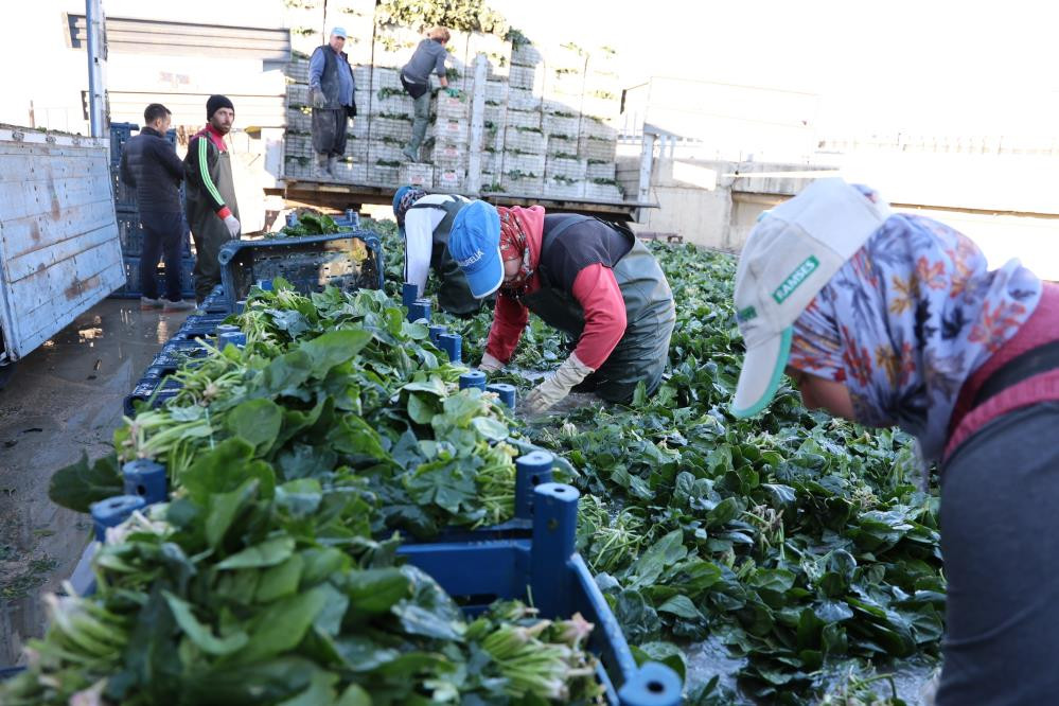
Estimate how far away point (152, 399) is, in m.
1.82
